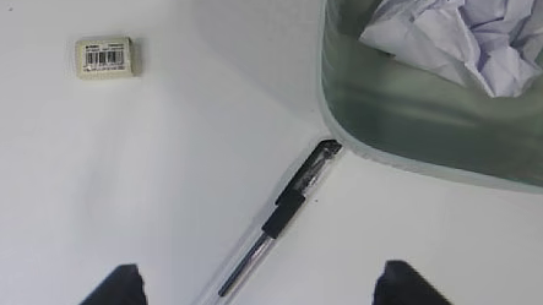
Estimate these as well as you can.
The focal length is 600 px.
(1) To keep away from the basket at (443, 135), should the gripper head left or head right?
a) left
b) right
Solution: a) left
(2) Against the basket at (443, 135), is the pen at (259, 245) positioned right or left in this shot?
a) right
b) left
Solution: b) left
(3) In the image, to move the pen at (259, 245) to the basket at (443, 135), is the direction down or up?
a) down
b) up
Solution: b) up
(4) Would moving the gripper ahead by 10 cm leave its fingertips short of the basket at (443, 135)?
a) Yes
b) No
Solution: a) Yes
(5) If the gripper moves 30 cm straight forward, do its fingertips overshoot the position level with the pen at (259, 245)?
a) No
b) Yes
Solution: b) Yes
